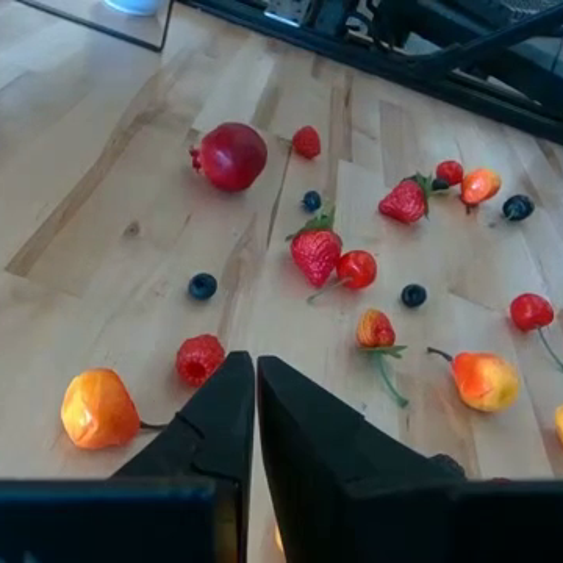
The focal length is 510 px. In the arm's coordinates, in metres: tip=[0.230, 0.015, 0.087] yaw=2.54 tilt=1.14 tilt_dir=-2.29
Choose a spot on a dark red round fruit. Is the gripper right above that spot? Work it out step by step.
Dark red round fruit: at (232, 157)
Going straight down, the gripper lands at: (155, 555)
Error right in the image ≈ 0.031 m
Error up in the image ≈ 0.255 m
Image right, in the arm's axes = (cos(yaw), sin(yaw)) = (cos(2.54), sin(2.54)) = (-0.824, 0.566)
Image up, in the arm's axes = (-sin(yaw), cos(yaw)) = (-0.566, -0.824)
Move = error right × image right + error up × image up = 0.031 × (-0.824, 0.566) + 0.255 × (-0.566, -0.824) = (-0.170, -0.193) m
Target = tip + move = (0.230, 0.015) + (-0.170, -0.193) = (0.060, -0.178) m
Length of the move = √((-0.170)² + (-0.193)²) = 0.257 m
Lined up (within 0.02 m)? 0.257 ≥ 0.02, so no
